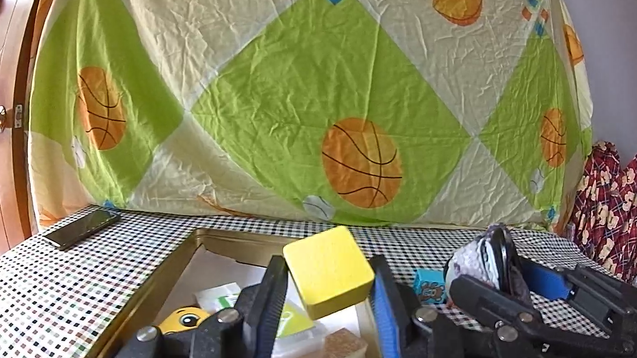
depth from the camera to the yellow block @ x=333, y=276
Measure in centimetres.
The camera is 10.2 centimetres from the yellow block @ x=333, y=276.
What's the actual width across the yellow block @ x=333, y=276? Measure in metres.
0.029 metres
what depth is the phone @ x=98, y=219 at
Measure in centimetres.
Close to 36.6 centimetres.
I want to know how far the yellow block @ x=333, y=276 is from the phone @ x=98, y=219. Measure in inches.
Estimated: 19.2 inches.
